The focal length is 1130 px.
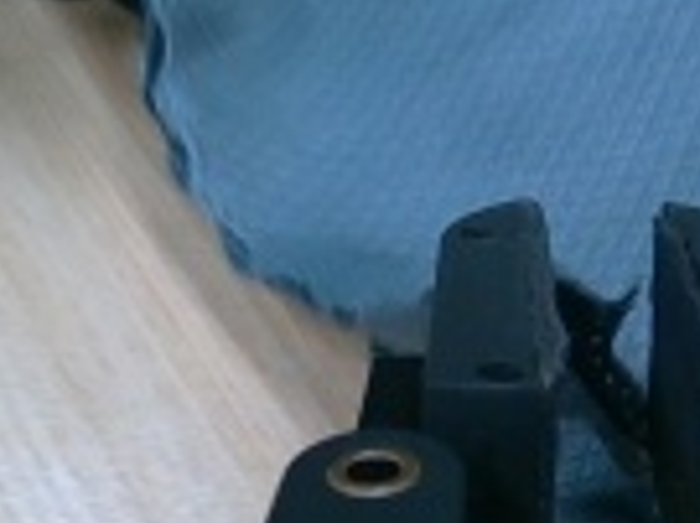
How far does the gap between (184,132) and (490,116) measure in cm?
4.2

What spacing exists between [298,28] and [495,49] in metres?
0.030

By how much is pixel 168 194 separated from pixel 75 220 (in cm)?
1.3

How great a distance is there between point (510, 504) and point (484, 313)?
1.5cm

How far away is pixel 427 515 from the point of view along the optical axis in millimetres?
62

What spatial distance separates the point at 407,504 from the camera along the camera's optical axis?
0.063 m

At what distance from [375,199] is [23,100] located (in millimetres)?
63

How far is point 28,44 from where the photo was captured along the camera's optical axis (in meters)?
0.184

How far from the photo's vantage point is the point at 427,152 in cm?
15.0

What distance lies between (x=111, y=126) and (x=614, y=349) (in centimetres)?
8.6

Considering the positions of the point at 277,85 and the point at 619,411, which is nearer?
the point at 619,411

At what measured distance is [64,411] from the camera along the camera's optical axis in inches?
5.72

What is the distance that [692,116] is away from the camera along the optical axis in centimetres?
14.5

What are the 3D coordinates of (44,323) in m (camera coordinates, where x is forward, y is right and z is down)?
(0.153, -0.039, 0.008)

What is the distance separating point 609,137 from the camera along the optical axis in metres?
0.144

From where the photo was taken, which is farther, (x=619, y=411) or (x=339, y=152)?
(x=339, y=152)

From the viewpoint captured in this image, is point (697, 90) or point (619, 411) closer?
point (619, 411)

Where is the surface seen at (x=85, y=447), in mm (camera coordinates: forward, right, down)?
(142, -31, 23)

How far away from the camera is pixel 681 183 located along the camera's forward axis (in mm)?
135

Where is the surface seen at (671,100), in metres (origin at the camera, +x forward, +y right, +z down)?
(0.147, 0.043, -0.022)

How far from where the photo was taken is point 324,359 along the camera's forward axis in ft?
0.455
